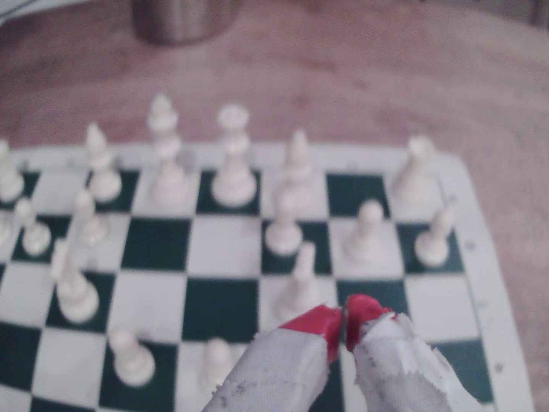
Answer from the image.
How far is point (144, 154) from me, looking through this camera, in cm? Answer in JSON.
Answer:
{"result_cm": 29.3}
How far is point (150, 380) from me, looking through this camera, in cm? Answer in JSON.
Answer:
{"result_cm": 19.1}
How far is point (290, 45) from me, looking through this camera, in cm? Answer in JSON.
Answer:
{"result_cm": 39.6}
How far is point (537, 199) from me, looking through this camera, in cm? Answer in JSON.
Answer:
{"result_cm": 28.2}
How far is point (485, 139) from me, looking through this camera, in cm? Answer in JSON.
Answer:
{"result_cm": 32.1}
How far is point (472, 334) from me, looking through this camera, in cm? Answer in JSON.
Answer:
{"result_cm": 21.3}
